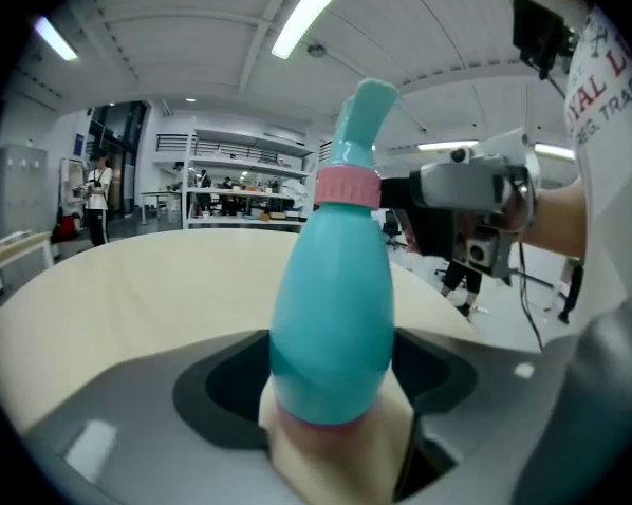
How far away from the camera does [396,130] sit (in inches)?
109.25

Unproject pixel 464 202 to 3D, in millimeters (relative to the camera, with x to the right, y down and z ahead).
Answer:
(102, -35, 81)

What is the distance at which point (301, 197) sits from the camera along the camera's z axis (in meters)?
2.578

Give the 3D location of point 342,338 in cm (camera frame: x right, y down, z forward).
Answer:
(1.0, 3.3, 5.5)

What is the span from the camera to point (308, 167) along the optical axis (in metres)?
2.843

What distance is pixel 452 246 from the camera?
143 mm

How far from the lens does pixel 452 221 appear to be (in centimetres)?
13.5

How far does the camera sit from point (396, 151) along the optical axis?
366.8cm

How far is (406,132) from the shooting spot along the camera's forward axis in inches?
107.67

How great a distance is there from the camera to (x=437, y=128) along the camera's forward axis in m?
2.167

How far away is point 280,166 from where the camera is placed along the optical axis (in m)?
2.296

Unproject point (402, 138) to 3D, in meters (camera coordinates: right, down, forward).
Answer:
(2.048, -2.789, 3.069)
